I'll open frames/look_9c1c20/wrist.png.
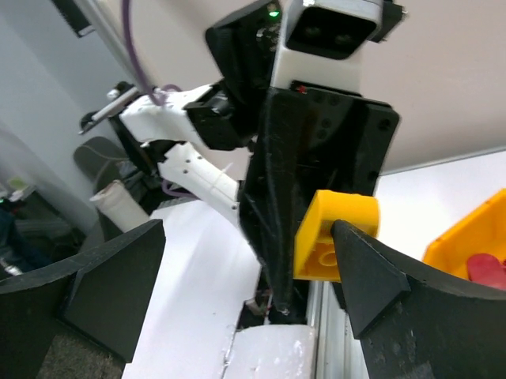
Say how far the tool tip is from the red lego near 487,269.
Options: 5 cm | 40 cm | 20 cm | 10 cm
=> 40 cm
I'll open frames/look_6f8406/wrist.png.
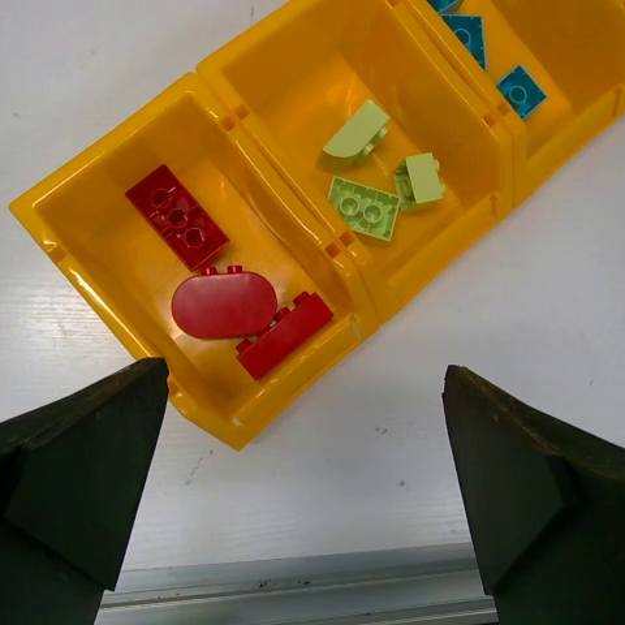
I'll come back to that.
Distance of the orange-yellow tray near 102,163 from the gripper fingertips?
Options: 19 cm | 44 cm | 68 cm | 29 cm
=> 19 cm
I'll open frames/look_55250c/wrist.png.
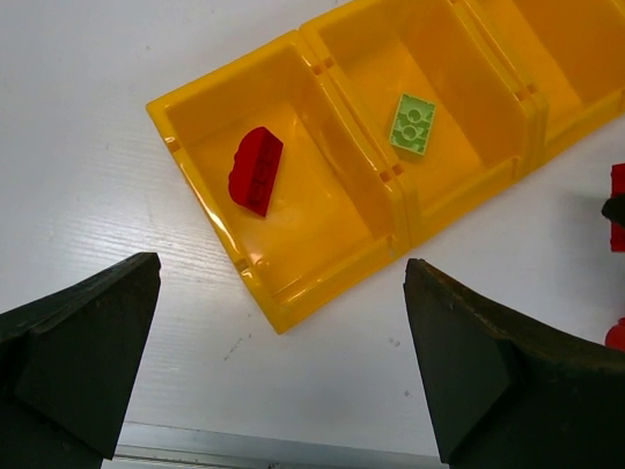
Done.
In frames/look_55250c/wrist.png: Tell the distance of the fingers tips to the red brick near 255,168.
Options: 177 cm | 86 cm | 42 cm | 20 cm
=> 20 cm
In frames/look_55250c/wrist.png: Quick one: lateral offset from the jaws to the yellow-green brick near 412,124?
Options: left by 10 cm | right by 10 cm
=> right by 10 cm
